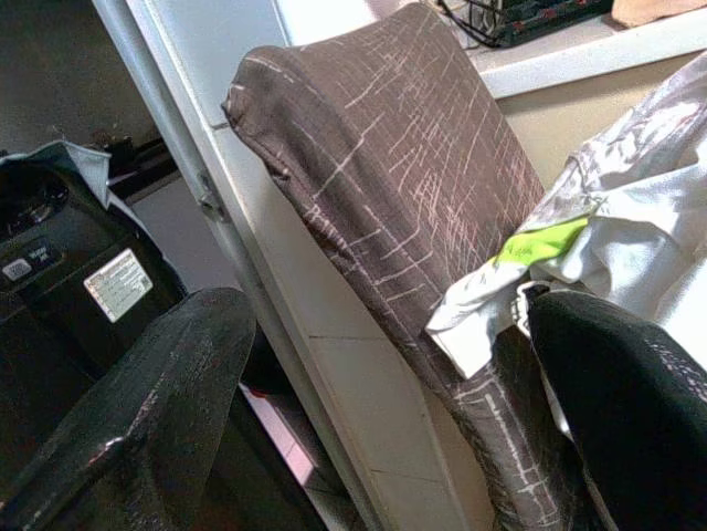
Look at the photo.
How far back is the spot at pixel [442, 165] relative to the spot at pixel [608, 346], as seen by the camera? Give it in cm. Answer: 31.4cm
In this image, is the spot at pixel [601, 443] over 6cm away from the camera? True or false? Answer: true
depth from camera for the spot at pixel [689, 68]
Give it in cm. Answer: 29.0cm
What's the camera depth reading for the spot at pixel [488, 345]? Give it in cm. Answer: 30.3cm
